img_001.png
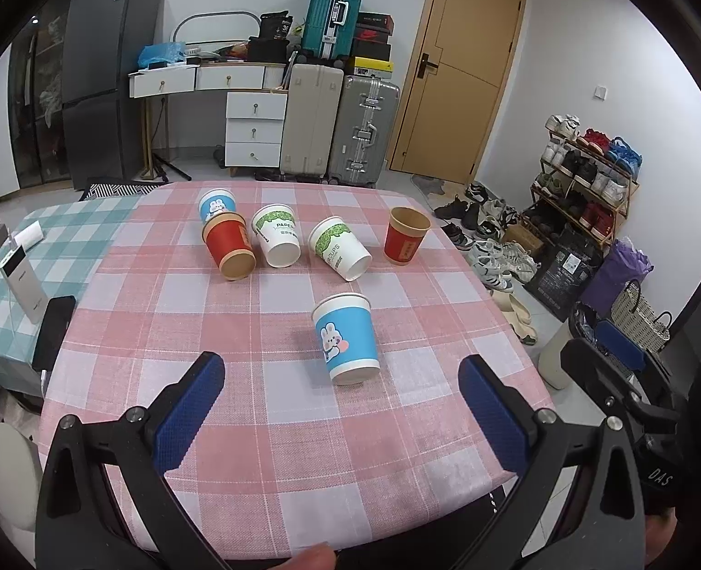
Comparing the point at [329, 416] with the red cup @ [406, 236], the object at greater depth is the red cup @ [406, 236].
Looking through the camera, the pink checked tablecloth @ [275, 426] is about 25.6 centimeters away.
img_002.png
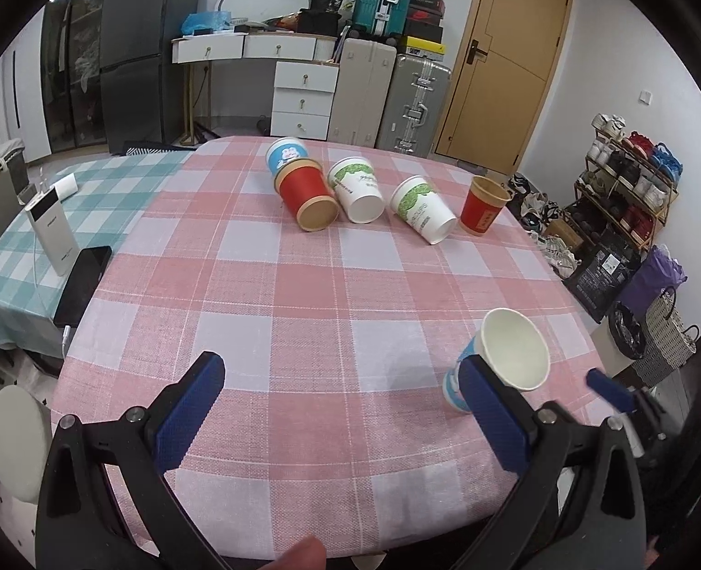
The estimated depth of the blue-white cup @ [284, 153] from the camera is 38.9 centimeters.
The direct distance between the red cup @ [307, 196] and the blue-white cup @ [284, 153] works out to 11.8 centimeters.
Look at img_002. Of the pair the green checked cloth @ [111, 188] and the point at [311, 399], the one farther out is the green checked cloth @ [111, 188].
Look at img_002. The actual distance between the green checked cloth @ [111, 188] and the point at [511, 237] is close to 94.3 centimeters.
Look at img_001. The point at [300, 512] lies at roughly 19.5 centimeters from the camera.
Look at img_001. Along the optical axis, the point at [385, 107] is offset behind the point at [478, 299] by 96.8 centimeters.
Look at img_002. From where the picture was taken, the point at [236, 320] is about 25.4 centimeters away.
